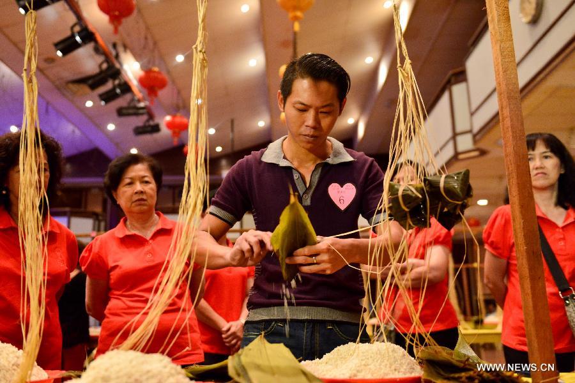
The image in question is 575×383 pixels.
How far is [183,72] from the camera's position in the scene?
814 cm

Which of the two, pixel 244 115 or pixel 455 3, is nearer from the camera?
pixel 455 3

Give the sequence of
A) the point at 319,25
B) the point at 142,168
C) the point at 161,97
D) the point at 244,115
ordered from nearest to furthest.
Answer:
the point at 142,168, the point at 319,25, the point at 161,97, the point at 244,115

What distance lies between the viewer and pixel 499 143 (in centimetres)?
654

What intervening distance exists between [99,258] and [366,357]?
51.0 inches

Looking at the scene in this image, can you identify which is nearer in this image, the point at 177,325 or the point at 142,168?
the point at 177,325

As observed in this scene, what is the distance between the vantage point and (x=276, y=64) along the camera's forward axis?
330 inches

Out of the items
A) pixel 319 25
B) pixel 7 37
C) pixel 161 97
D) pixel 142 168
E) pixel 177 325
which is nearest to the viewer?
pixel 177 325

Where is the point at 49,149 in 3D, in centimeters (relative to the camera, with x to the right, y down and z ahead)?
(-83, -15, 173)

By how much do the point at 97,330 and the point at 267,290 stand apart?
2.74 metres

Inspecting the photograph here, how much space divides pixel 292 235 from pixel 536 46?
4.71m

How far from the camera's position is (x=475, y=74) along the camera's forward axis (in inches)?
254

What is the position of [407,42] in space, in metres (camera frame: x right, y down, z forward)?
(1.76, -2.19, 7.29)

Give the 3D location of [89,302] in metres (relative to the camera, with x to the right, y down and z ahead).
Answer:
(-0.75, 0.42, 1.90)

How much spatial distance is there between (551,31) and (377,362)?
443cm

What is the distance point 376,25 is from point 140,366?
7.77 m

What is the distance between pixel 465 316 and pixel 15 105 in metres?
6.66

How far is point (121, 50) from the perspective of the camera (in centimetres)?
706

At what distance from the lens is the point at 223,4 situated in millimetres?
6680

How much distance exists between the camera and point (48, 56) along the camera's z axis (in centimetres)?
656

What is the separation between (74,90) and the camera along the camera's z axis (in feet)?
24.5

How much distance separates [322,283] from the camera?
46.1 inches

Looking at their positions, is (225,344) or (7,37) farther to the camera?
(7,37)
